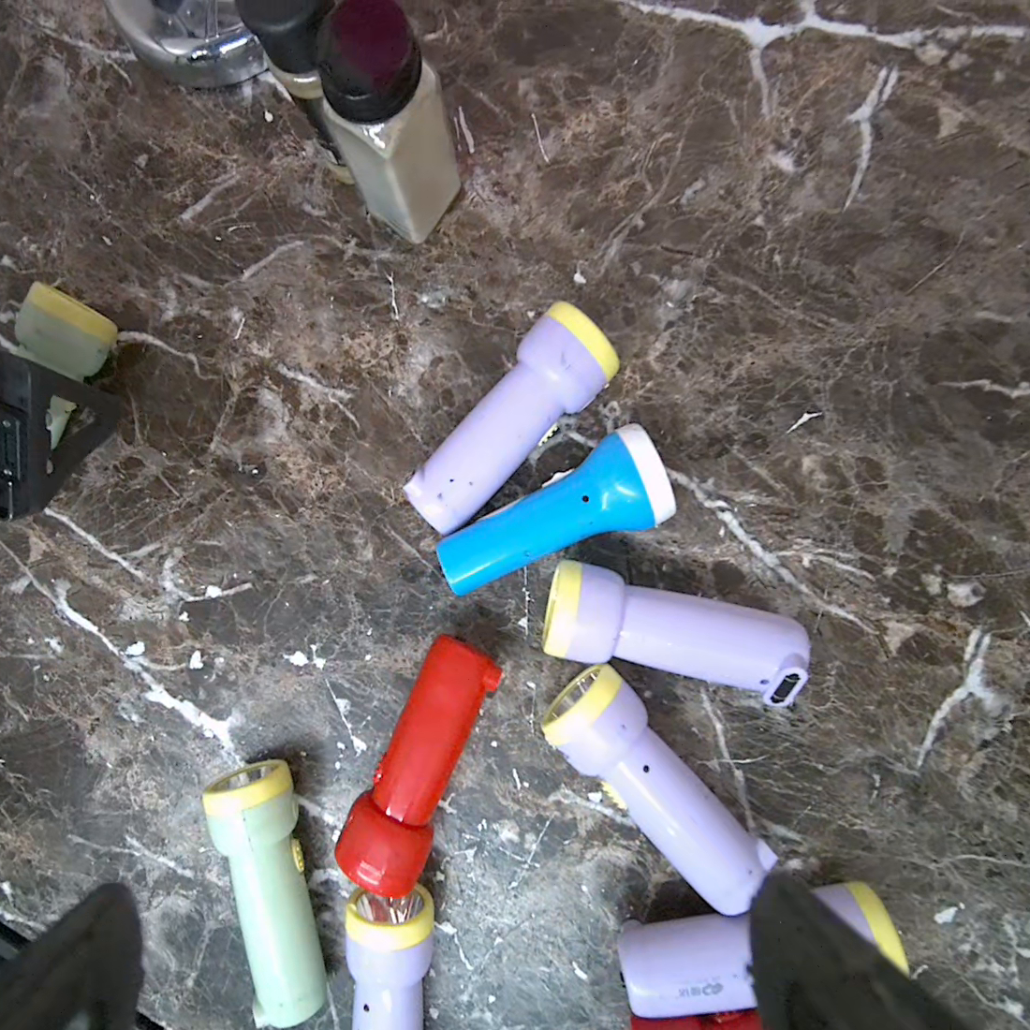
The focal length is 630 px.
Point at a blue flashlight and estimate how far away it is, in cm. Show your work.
Location: (611, 495)
Opposite edges: (444, 573), (662, 464)
Span in pixels = sqrt((662 - 444)^2 + (573 - 464)^2) = 244 px
Physical span ≈ 11.3 cm
Distance from the camera = focal length * physical span / span in pixels = 630 * 11.3 / 244 = 29.2 cm
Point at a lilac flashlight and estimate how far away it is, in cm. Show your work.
Location: (568, 362)
Opposite edges: (426, 518), (594, 326)
Span in pixels = sqrt((594 - 426)^2 + (518 - 326)^2) = 255 px
Physical span ≈ 11.7 cm
Distance from the camera = focal length * physical span / span in pixels = 630 * 11.7 / 255 = 28.9 cm
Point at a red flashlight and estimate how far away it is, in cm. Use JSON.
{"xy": [387, 834], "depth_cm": 30.9}
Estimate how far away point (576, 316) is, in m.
0.297
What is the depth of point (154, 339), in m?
0.378
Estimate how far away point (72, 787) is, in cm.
38.0
